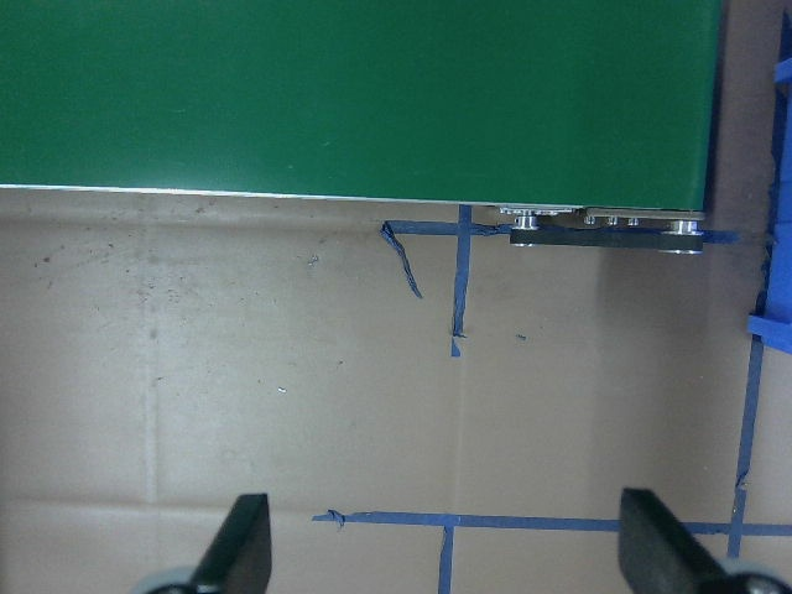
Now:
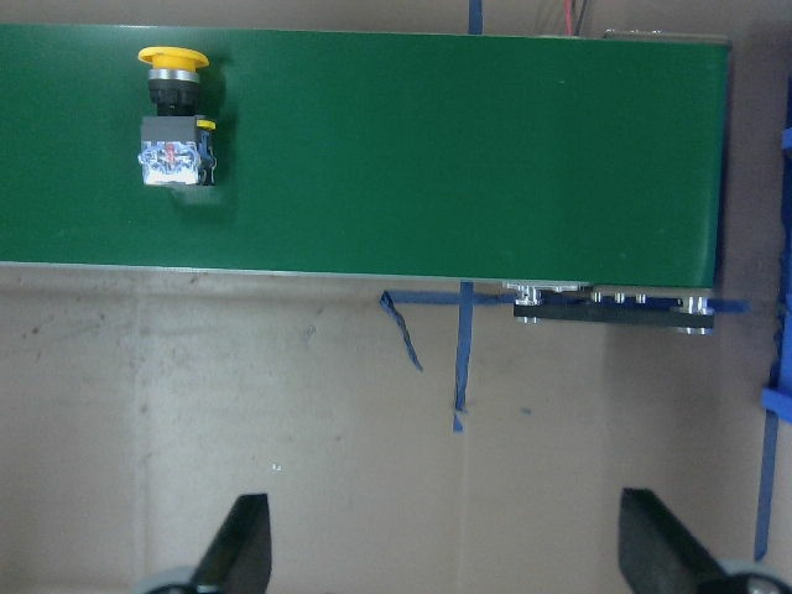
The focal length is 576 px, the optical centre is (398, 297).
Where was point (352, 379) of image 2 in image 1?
[353, 306]
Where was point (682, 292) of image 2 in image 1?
[674, 214]
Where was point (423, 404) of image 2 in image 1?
[423, 330]
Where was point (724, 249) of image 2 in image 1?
[715, 180]
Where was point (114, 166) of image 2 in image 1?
[122, 90]
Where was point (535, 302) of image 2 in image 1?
[531, 228]
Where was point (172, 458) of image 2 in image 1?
[181, 382]
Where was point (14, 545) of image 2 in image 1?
[31, 465]
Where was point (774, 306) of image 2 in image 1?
[762, 237]
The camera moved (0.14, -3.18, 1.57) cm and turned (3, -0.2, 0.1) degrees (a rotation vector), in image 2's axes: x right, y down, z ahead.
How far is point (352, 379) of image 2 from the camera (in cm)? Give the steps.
Same point in image 1: (353, 306)
Lens distortion: small
Corrected for the turn = (353, 306) rotated by (-3, 0.2, -0.1) degrees = (355, 336)
Shift in y = 336 - 379 = -43 px
Pixels from centre = 336 - 297 = 39 px
Depth = (focal length · move down - pixels from centre · move ahead) / shift = (576 · (-3.18) - 39 · 1.57) / (-43) = (-1831.68 - 61.23) / (-43) = -1892.91 / (-43) = 44.0 cm
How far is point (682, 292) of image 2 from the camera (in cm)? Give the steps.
Same point in image 1: (674, 214)
Lens distortion: small
Corrected for the turn = (674, 214) rotated by (-3, 0.2, -0.1) degrees = (675, 244)
Shift in y = 244 - 292 = -48 px
Pixels from centre = 244 - 297 = -53 px
Depth = (focal length · move down - pixels from centre · move ahead) / shift = (576 · (-3.18) - (-53) · 1.57) / (-48) = (-1831.68 - (-83.21)) / (-48) = -1748.47 / (-48) = 36.4 cm
